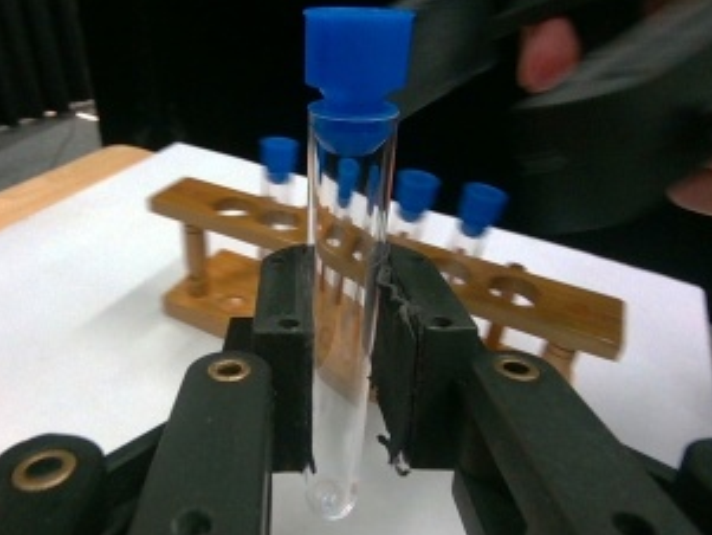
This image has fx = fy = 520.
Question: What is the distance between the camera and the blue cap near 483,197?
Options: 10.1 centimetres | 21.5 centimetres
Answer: 21.5 centimetres

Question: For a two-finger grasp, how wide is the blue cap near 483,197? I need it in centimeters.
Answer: 1.7 centimetres

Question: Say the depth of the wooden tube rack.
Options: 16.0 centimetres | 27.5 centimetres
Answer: 27.5 centimetres

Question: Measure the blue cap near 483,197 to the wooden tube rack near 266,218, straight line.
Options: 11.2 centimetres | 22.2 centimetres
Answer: 11.2 centimetres

